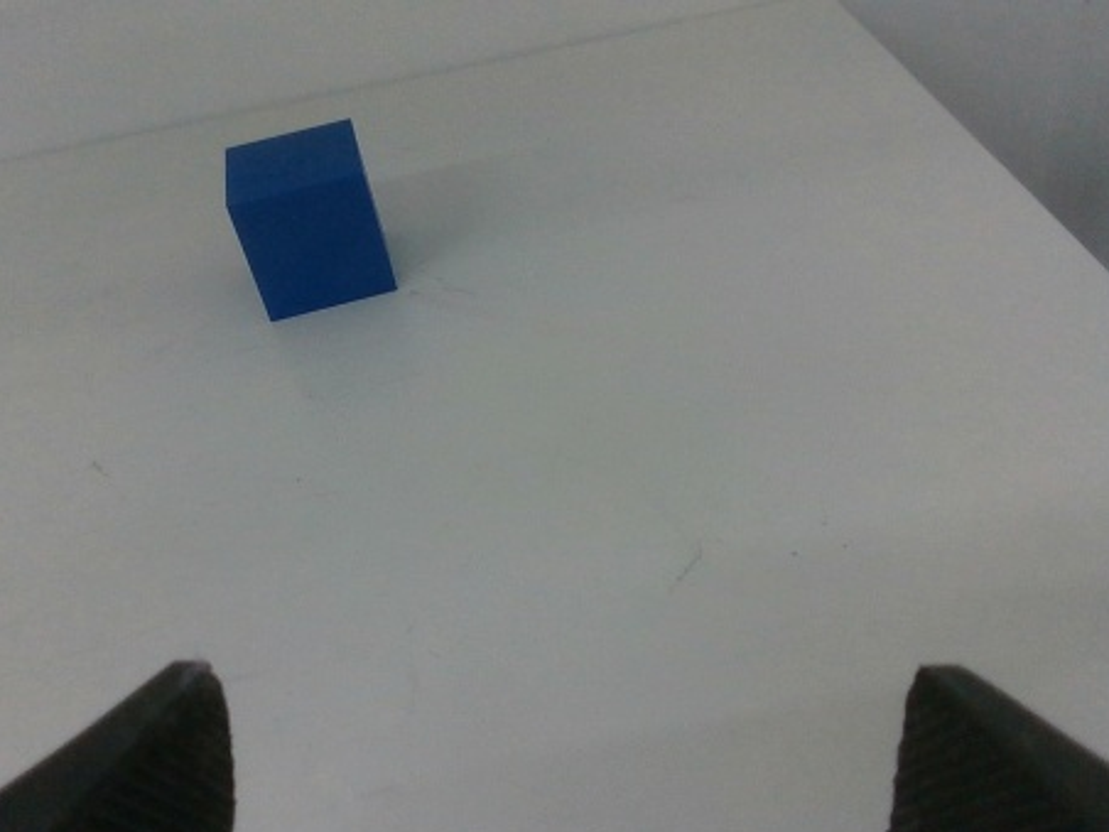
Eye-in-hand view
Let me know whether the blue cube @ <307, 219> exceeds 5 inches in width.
no
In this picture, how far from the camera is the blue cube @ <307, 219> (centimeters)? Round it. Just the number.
41
